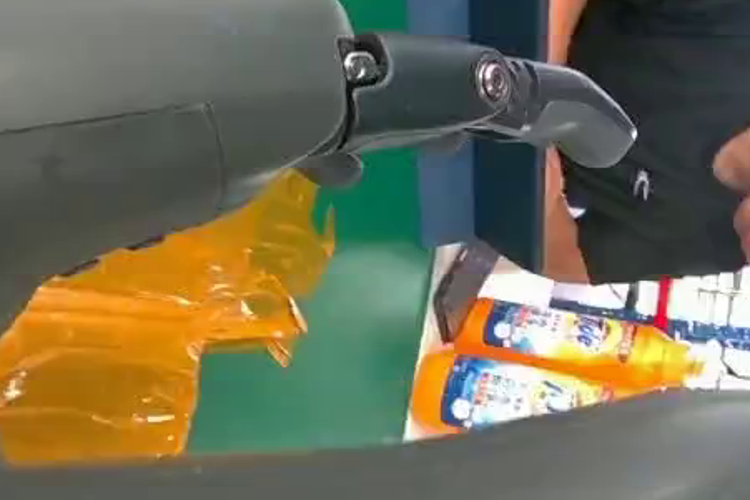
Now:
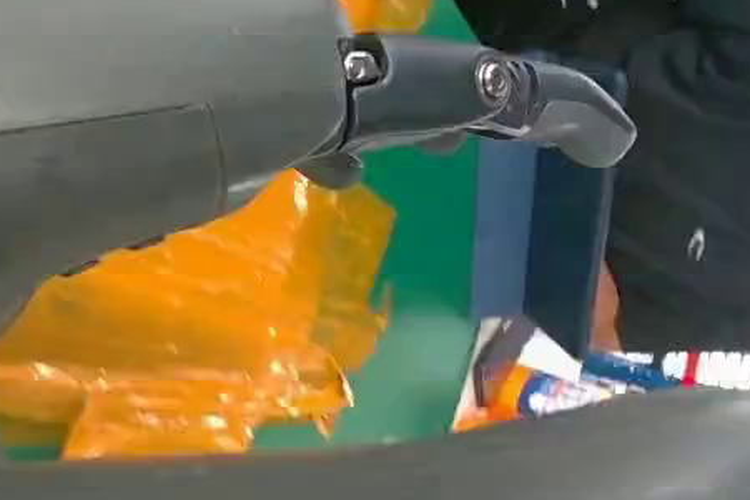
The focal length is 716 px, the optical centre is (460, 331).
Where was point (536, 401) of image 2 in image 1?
[501, 330]
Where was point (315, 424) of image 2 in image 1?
[267, 350]
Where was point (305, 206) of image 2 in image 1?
hidden
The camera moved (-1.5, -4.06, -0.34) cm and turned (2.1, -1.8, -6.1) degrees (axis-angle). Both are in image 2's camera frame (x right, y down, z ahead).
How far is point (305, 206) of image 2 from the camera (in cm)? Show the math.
Same point in image 1: hidden, so can't triangulate
Depth ≈ 39.2 cm
